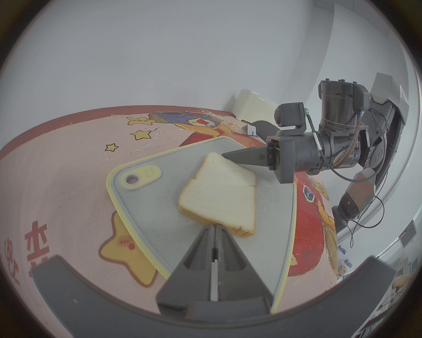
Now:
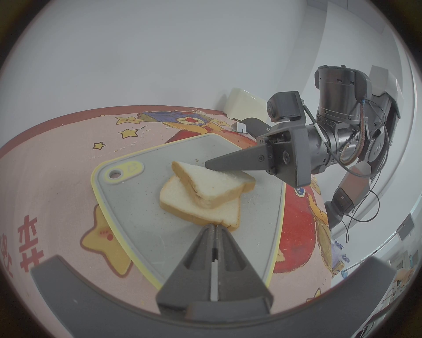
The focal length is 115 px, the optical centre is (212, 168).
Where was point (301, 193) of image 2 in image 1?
[311, 198]
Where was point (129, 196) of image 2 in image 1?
[149, 203]
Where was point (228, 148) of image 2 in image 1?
hidden
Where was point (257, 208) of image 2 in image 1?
[272, 214]
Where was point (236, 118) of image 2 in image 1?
[245, 120]
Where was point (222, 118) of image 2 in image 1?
[231, 120]
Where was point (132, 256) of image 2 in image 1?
[157, 265]
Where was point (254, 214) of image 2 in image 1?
[270, 220]
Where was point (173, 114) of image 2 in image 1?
[184, 115]
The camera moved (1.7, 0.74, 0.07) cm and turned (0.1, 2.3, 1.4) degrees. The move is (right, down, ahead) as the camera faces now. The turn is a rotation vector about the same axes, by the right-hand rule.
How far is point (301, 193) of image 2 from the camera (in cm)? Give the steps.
In image 1: (311, 198)
Lens distortion: too large to triangulate
Depth: about 20.4 cm
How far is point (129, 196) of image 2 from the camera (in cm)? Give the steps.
In image 1: (149, 203)
Lens distortion: too large to triangulate
Depth: about 9.1 cm
